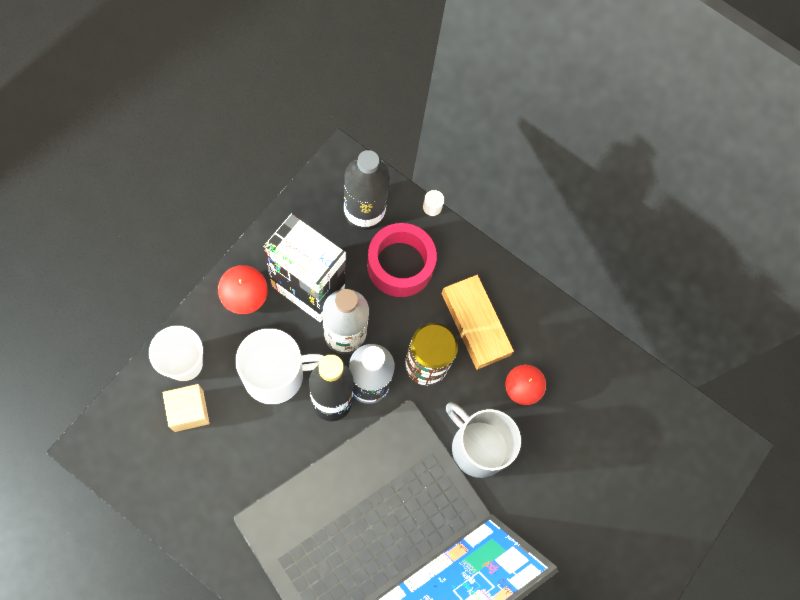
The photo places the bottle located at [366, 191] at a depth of 4.2 feet.
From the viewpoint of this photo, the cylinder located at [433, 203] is 4.6 feet away.
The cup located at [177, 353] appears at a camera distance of 4.3 feet.
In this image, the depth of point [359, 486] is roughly 4.2 feet.
